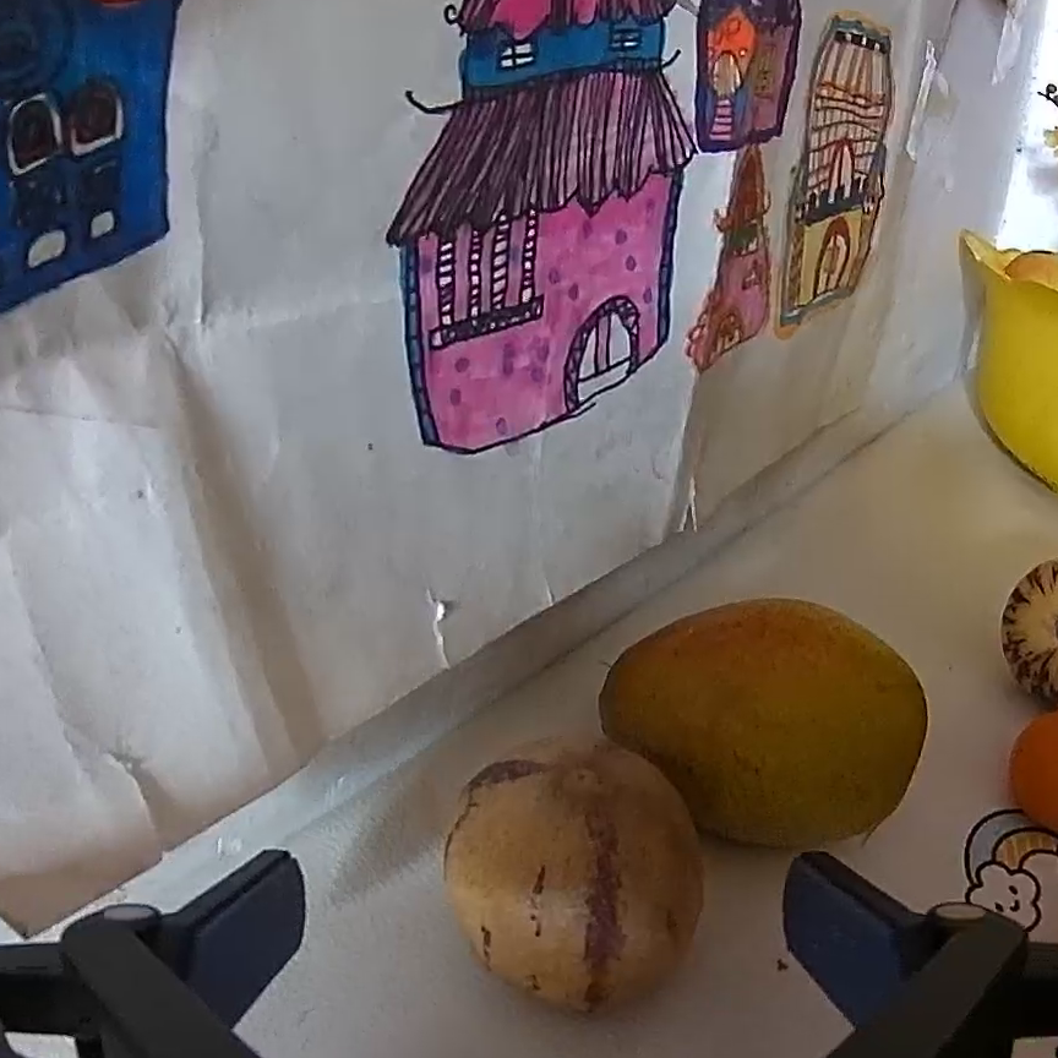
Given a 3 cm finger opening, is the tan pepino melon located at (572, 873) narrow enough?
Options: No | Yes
No

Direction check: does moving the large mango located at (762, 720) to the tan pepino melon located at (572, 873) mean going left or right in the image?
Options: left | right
left

